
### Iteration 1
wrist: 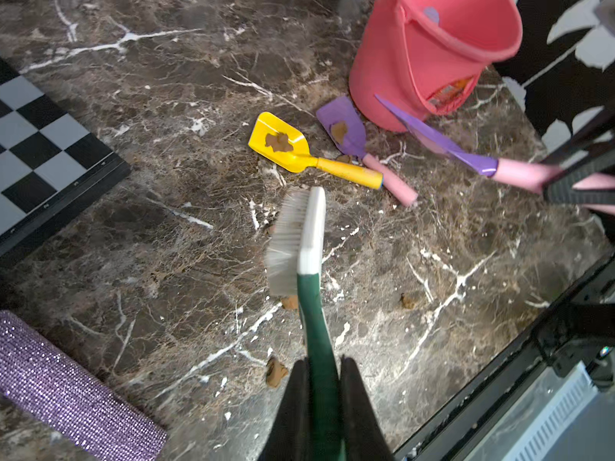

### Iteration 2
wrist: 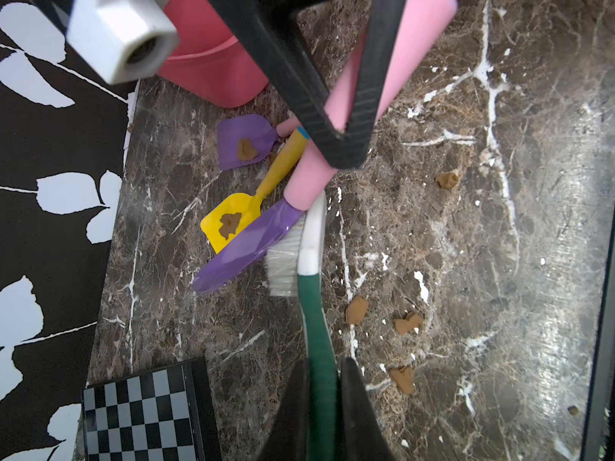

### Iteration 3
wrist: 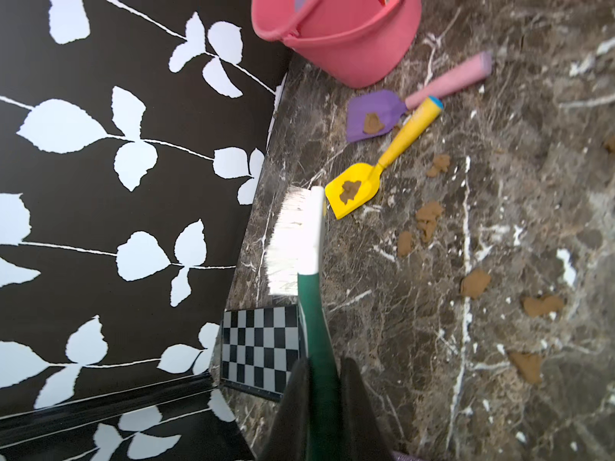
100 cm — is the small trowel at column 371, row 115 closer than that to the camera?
yes
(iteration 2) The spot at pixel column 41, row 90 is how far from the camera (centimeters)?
about 43.8 cm
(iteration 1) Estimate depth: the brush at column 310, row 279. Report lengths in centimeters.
about 11.6 cm
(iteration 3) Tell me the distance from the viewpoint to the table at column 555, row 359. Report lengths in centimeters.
about 22.0 cm
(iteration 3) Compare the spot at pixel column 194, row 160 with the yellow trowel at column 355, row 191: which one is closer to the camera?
the yellow trowel at column 355, row 191
